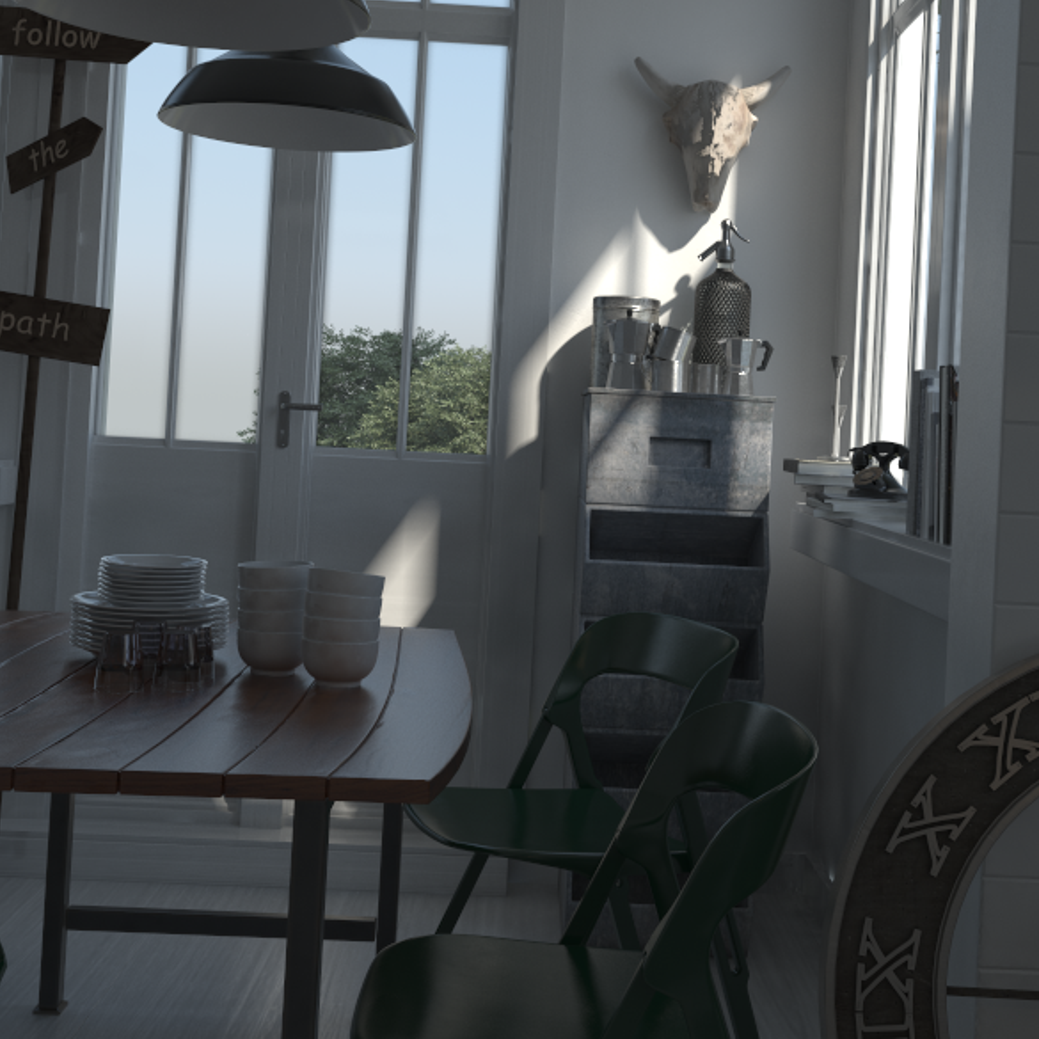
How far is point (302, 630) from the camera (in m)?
2.870
